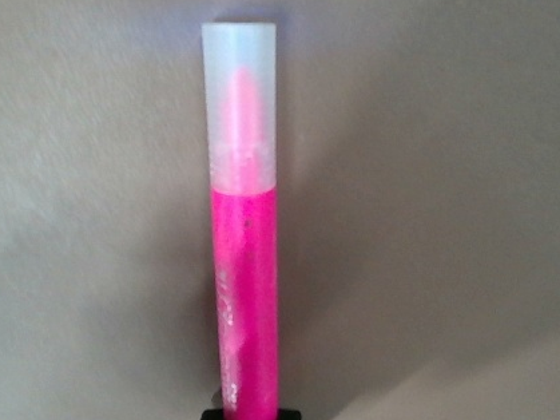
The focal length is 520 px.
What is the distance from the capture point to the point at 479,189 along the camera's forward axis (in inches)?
5.21

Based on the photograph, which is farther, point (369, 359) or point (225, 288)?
point (369, 359)

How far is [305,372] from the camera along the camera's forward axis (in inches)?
5.98

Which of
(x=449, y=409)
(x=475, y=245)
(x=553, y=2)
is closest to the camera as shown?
(x=553, y=2)

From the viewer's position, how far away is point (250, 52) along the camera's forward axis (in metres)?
0.107

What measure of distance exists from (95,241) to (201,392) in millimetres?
56

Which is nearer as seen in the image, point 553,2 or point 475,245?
point 553,2

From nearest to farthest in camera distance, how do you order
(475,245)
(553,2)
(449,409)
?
1. (553,2)
2. (475,245)
3. (449,409)

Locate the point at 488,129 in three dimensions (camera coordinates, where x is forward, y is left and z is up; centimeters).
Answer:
(12.7, -5.1, 2.0)

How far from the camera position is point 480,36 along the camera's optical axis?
0.120m

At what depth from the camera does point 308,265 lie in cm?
13.9

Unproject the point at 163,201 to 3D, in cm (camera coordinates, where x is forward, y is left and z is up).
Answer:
(13.2, 2.9, 0.2)

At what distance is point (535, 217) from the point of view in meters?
0.135

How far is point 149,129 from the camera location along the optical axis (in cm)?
12.6

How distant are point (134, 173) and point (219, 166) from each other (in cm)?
2.7

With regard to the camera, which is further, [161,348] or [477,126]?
[161,348]

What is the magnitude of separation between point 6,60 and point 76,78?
0.016m

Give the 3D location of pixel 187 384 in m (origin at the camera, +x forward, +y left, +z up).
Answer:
(0.153, 0.028, -0.053)

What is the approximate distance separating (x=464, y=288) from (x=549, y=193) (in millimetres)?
33

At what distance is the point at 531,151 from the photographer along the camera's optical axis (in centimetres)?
12.9

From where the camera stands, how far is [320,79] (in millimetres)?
122

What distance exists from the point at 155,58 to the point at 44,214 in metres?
0.049

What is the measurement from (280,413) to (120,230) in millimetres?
70
